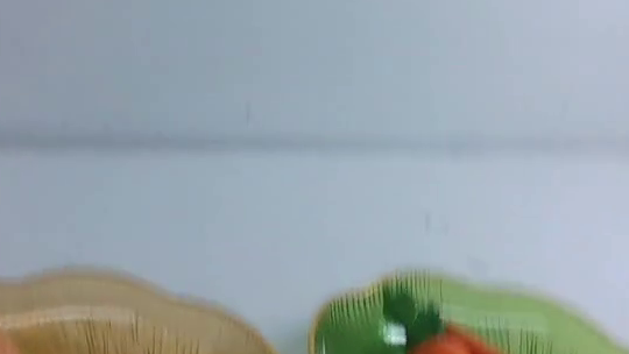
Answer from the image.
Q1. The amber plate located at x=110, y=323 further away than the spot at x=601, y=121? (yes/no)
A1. no

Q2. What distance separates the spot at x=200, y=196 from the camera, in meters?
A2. The depth is 0.859 meters.

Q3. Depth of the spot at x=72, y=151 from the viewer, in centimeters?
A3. 87.8 centimeters from the camera.

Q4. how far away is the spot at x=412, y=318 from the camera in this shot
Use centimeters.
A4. I'd say 70.1 centimeters.

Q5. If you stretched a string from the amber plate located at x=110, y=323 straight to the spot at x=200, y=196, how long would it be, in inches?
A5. That's roughly 10.3 inches.

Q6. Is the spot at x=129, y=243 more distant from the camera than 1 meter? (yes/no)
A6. no

